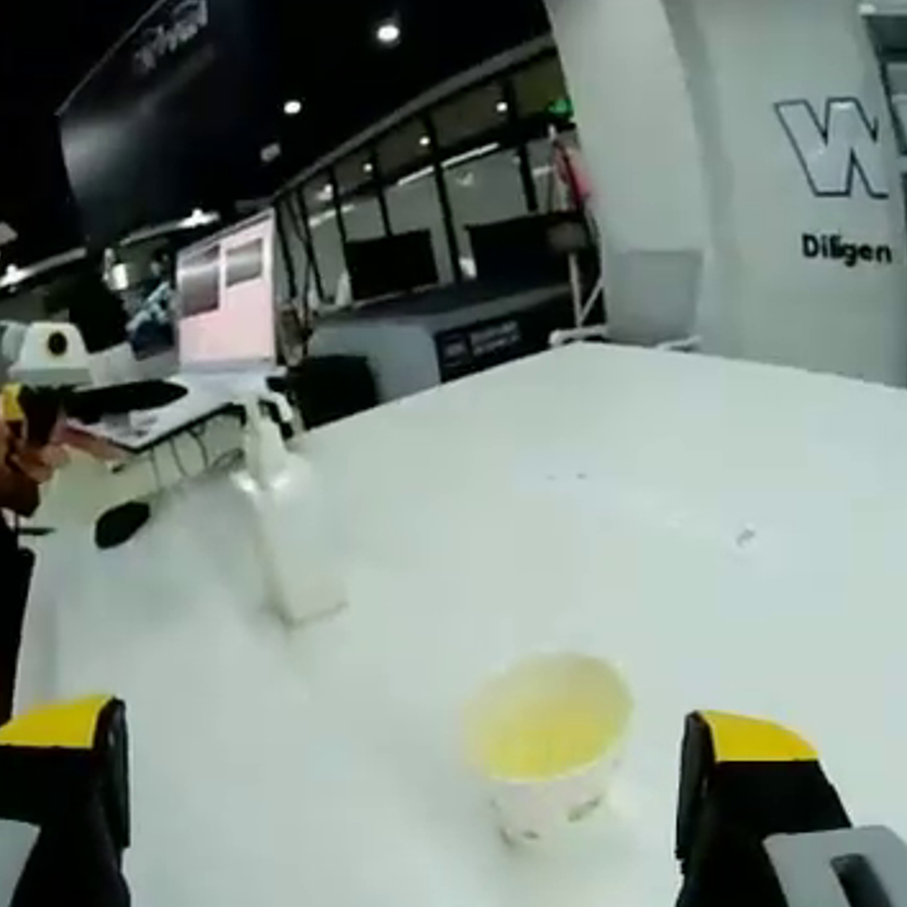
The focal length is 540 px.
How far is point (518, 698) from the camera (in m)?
0.223
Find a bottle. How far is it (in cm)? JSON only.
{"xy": [280, 482], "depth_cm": 42.4}
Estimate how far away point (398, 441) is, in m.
0.947
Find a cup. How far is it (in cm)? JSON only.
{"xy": [547, 726], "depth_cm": 21.6}
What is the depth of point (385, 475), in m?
0.790
